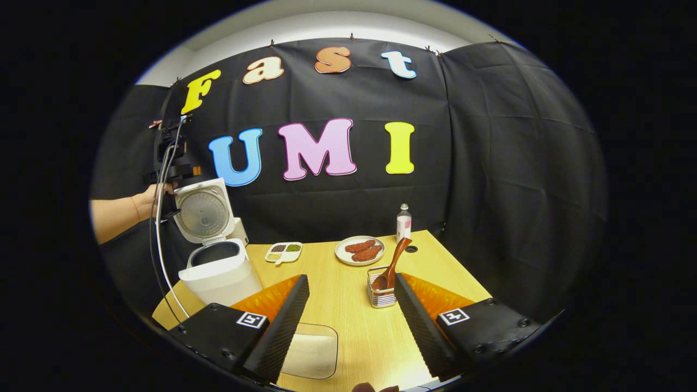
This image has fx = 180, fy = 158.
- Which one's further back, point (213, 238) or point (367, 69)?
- point (367, 69)
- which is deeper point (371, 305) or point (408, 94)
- point (408, 94)
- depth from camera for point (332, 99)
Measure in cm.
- 72.1 cm
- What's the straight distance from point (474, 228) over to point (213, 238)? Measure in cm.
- 124.0 cm
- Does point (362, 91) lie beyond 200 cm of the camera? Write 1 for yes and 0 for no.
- 0
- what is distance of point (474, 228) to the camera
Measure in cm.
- 76.9 cm
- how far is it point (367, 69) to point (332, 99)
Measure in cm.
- 31.9 cm
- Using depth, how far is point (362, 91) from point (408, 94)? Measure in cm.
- 26.5 cm
